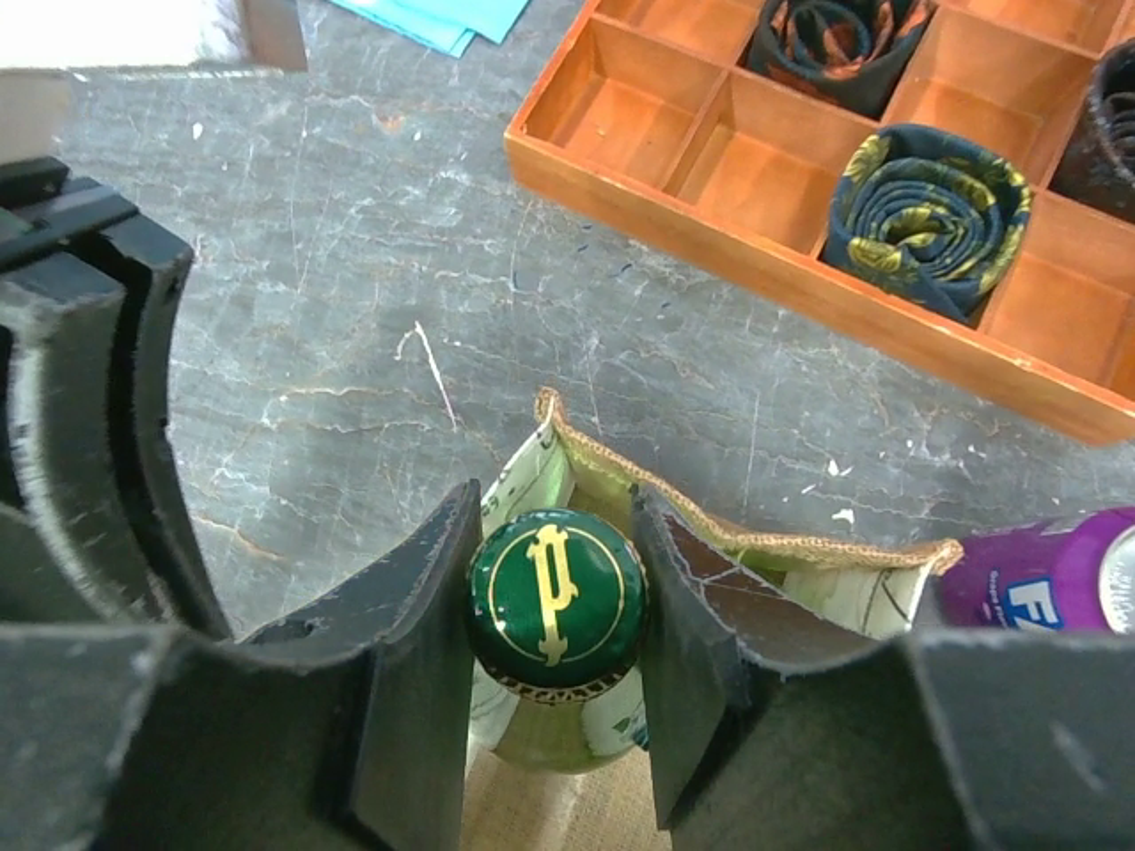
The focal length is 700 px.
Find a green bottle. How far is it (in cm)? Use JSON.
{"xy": [557, 580], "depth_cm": 9.6}
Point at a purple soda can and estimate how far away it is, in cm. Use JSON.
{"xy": [1054, 575], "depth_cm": 25.1}
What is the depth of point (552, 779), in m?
0.334
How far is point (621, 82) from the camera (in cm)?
41.5
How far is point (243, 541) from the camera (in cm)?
37.4
